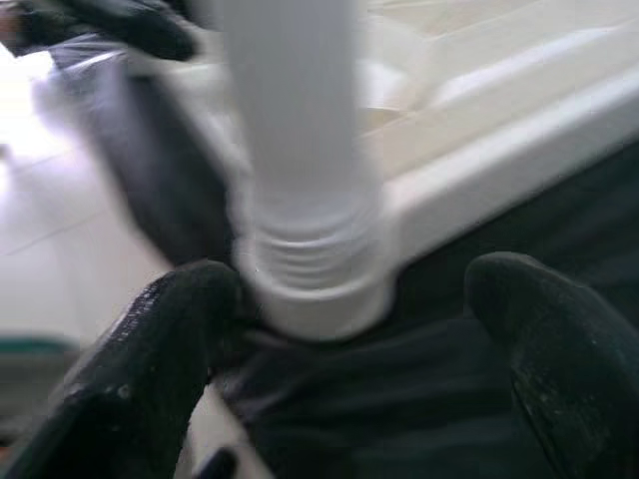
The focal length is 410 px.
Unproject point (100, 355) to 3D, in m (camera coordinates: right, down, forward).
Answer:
(-0.033, 0.018, 0.061)

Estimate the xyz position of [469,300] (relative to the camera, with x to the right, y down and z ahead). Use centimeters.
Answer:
(3.7, 1.6, 9.9)

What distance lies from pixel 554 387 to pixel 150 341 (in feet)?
0.221

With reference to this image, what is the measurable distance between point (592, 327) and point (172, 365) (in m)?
0.069

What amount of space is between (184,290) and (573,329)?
0.069 meters

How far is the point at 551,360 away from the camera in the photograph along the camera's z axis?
0.229ft

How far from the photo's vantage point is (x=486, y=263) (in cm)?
9.2

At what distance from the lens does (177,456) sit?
69 mm

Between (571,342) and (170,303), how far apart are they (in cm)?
6.9

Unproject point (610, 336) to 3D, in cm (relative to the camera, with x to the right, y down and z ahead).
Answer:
(4.5, 1.6, 6.2)

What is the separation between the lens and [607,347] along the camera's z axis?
6.1 cm

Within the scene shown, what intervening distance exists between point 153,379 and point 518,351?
6.6cm

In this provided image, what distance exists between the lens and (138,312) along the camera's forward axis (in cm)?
6.9

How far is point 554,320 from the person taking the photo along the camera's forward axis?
0.232 ft

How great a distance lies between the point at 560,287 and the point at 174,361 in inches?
2.75

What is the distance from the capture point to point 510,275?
0.085 m

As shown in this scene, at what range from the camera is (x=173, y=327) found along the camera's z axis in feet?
0.225

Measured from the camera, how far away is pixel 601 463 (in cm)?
6.0
